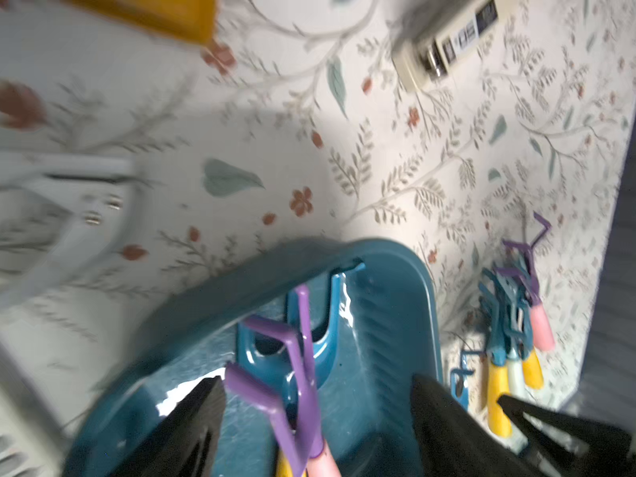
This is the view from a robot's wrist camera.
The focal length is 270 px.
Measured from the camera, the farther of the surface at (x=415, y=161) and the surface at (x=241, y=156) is the surface at (x=415, y=161).
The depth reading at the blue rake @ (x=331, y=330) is 189mm.
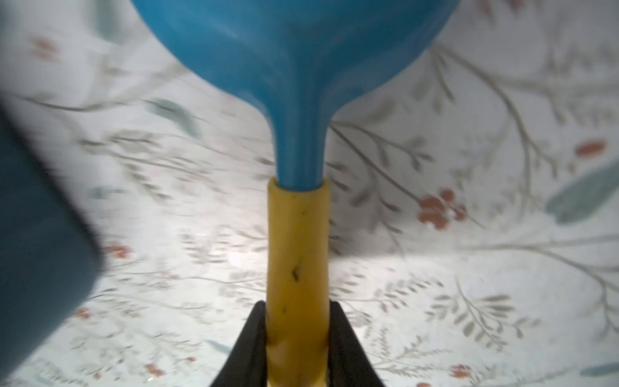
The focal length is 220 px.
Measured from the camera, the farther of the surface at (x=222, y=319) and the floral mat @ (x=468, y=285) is the surface at (x=222, y=319).
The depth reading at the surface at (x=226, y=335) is 154mm.
